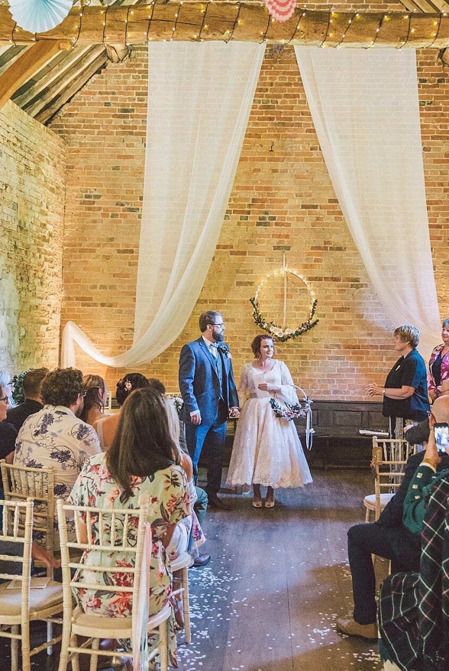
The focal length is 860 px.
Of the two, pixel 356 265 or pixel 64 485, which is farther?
pixel 356 265

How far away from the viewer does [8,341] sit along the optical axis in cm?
784

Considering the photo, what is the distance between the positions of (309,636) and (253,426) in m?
2.84

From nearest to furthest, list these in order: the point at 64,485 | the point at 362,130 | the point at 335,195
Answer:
1. the point at 64,485
2. the point at 362,130
3. the point at 335,195

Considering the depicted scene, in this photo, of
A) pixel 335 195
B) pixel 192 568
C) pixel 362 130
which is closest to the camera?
pixel 192 568

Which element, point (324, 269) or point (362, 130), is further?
point (324, 269)

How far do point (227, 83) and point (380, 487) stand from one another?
10.8 feet

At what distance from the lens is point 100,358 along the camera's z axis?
28.9 ft

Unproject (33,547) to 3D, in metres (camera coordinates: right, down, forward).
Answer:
(-0.76, 0.84, 3.57)

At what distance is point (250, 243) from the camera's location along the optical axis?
940 centimetres

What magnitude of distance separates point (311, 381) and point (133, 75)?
12.8 feet

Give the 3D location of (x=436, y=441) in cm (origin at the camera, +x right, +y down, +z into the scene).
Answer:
(88, 44, 358)

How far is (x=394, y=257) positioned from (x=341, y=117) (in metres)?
1.28

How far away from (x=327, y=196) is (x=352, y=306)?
1249mm

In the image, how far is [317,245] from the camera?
936cm

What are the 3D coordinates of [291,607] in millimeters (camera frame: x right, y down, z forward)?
(350, 1402, 4609)

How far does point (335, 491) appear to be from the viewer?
25.3 feet

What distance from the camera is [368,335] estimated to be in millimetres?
9284

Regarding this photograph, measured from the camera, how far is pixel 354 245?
9305 millimetres

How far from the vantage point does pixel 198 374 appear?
6.63 meters

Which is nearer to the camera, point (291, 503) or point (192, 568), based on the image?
point (192, 568)

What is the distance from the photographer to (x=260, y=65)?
687 centimetres

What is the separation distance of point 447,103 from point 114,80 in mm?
3712
